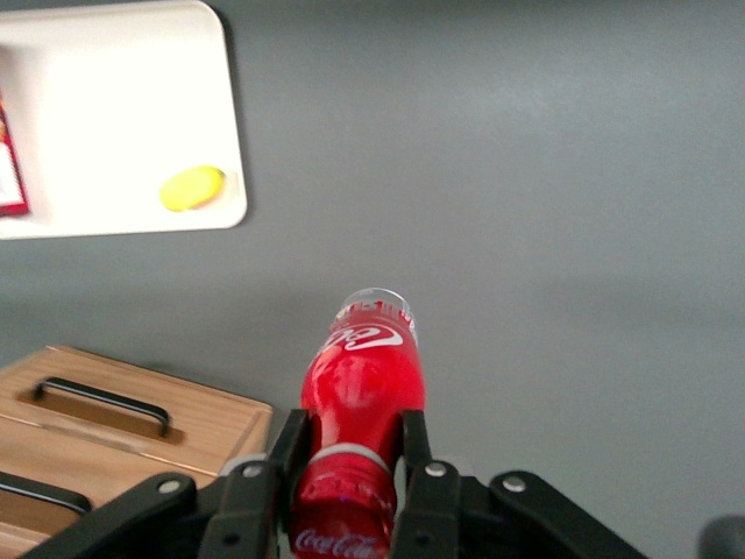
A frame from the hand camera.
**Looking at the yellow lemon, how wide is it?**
Roughly 1.8 in.

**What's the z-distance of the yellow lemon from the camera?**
The yellow lemon sits about 21.6 in away.

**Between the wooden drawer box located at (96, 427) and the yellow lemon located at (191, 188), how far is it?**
Around 12.4 in.

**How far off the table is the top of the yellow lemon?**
It reaches 1.2 in.

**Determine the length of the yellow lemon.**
I'd put the yellow lemon at 3.5 in.

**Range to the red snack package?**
Depth: 21.9 in.

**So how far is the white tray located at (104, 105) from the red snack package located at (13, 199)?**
Approximately 6.5 in.

